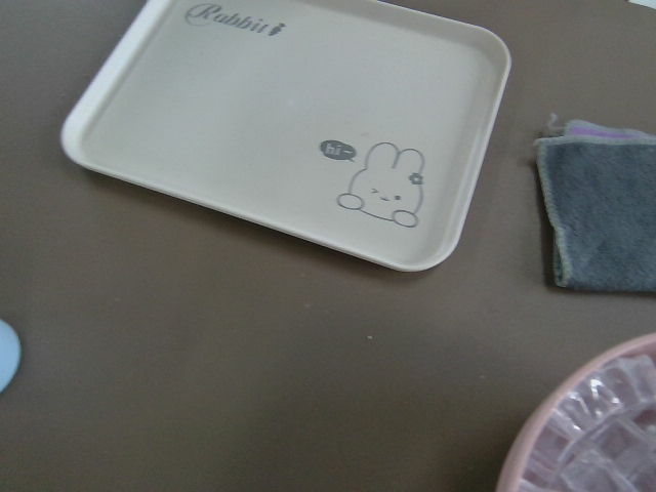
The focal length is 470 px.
Which has the larger distance to the camera, the spot at (210, 65) or the spot at (523, 243)? Answer in JSON.
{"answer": "spot at (210, 65)"}

How far is the spot at (396, 408) from me, looking through this camera in cm? A rough figure will do. Answer in JSON.
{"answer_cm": 29}

How far apart are the spot at (397, 30) and the spot at (308, 424) in real space, point to point in cm? A rough figure will do. Answer in JSON.
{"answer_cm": 32}

Can you tell if the spot at (308, 424) is more than 10cm away from the camera? Answer in JSON.
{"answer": true}

Distance from camera to the spot at (82, 367): does it exceed 75cm? Answer in JSON.
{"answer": false}

Determine the distance from the spot at (210, 65) to the spot at (396, 408). [cm] A rough figure will do. Answer in JSON.
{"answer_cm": 30}

Quick check: how far is the spot at (447, 57) from the spot at (82, 367) in cm? A rough figure will do. Answer in JSON.
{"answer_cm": 36}

